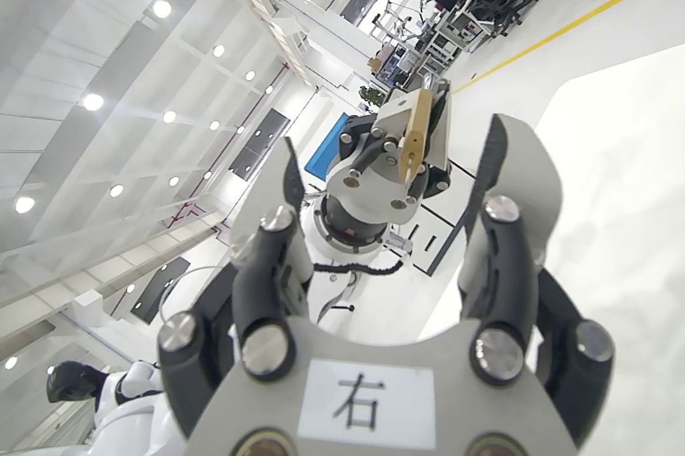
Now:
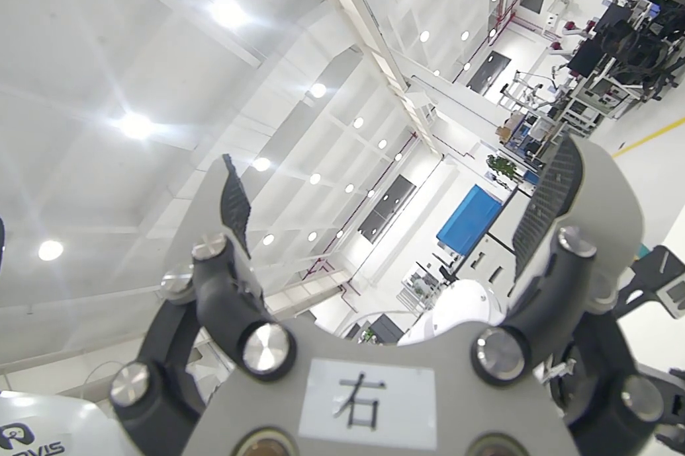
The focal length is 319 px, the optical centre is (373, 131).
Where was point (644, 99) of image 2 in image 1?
[494, 35]
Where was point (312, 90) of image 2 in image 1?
[152, 8]
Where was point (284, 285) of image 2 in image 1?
[146, 237]
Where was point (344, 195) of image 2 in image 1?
[209, 133]
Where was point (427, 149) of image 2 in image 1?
[300, 80]
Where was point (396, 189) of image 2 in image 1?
[268, 124]
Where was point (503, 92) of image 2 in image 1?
[375, 23]
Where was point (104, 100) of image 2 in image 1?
out of view
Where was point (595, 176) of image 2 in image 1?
moved
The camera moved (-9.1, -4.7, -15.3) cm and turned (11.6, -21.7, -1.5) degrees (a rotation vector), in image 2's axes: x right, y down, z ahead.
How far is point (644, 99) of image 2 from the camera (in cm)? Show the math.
Same point in image 1: (494, 35)
Lens distortion: too large to triangulate
Estimated depth ≈ 386.4 cm
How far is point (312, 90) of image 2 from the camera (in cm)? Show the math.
Same point in image 1: (152, 8)
Lens distortion: too large to triangulate
Estimated depth ≈ 435.9 cm
